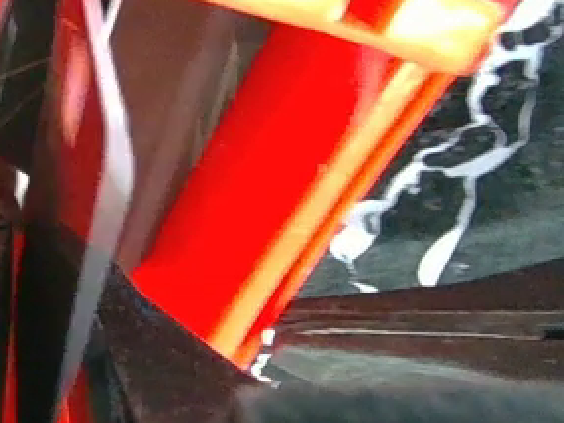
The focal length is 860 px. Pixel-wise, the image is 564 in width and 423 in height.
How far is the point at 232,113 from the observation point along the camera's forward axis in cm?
19.3

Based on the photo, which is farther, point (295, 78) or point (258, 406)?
point (295, 78)

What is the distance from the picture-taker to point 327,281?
25.1 cm

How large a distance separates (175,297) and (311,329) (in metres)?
0.030

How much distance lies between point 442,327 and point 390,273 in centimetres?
6.9

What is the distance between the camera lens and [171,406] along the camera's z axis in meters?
0.074

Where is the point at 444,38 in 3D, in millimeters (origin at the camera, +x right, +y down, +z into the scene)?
(18, -21, 109)

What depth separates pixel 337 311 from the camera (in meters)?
0.197

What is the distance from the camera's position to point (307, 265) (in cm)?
18.0

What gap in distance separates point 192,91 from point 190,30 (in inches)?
0.59

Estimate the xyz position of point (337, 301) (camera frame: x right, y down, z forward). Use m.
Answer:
(0.011, 0.019, 0.200)

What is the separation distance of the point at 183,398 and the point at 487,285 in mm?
122

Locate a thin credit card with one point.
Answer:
(107, 115)

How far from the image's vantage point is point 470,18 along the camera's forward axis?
108mm

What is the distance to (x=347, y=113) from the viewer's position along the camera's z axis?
0.162 meters

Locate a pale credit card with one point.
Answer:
(107, 169)

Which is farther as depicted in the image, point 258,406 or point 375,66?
point 375,66

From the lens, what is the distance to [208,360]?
0.292 feet
